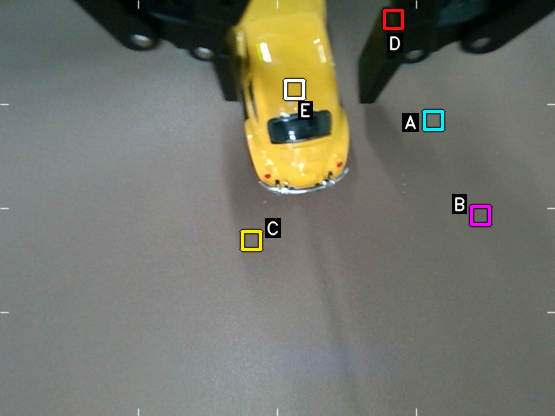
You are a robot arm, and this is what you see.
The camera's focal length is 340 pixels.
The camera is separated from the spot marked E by 13.4 centimeters.
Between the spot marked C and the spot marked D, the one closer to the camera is the spot marked D.
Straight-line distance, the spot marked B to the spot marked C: 10.9 centimeters.
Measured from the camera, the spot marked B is 15.8 centimeters away.
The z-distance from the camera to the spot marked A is 16.6 centimeters.
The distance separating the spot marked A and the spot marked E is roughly 7.7 centimeters.
